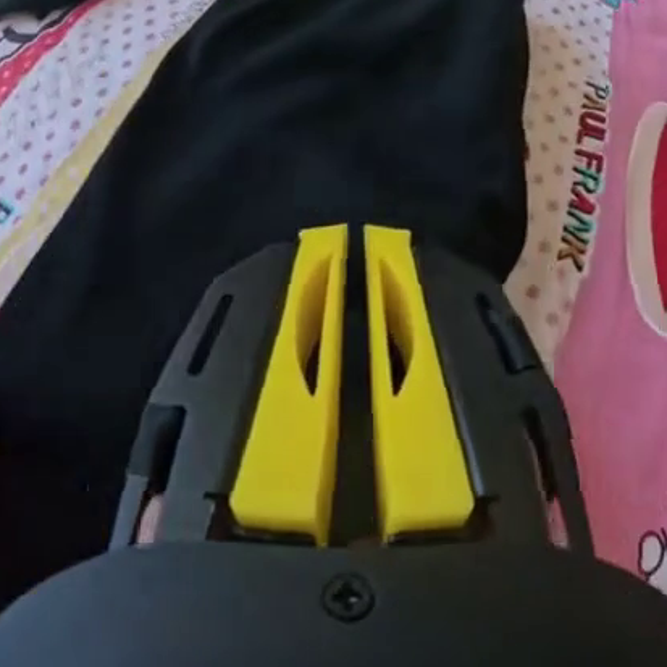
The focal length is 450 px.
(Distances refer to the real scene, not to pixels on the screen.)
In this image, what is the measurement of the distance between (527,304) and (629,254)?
0.090 m

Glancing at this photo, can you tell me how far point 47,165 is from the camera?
0.270 meters

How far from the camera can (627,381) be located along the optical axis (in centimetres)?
23.4

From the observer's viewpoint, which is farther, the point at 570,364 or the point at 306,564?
the point at 570,364

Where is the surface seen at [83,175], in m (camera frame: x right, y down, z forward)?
(-0.171, -0.100, 0.266)

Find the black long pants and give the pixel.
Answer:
(331,102)

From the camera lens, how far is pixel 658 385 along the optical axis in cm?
23.1

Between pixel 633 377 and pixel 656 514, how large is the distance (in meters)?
0.081

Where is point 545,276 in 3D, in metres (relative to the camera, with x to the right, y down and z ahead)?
(0.130, -0.031, 0.258)

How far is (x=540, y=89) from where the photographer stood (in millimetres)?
302

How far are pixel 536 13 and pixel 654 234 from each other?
23.7 centimetres

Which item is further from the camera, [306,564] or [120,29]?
[120,29]

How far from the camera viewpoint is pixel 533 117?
0.295 meters

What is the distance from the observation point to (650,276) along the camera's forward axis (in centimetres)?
25.5

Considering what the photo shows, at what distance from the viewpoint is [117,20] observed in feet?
1.038

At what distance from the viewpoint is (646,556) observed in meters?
0.197

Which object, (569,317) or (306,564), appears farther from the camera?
(569,317)

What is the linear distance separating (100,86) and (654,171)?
1.444 feet
